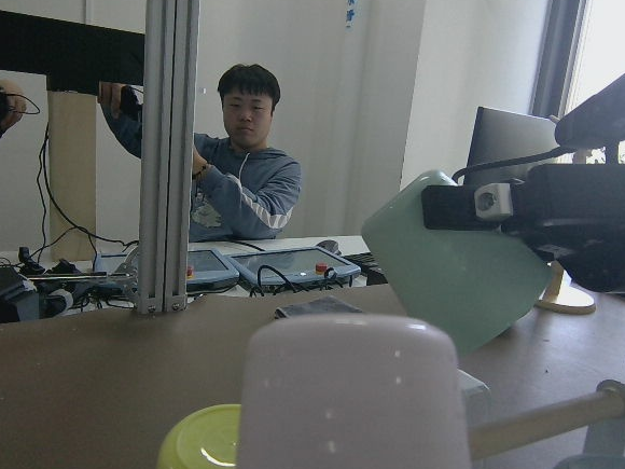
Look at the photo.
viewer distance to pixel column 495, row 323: 24.3 cm
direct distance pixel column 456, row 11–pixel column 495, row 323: 254.4 cm
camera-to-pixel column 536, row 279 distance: 24.7 cm
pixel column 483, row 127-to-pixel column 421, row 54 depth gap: 136.2 cm
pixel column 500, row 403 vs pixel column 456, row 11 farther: Pixel column 456, row 11
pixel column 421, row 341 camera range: 12.2 cm
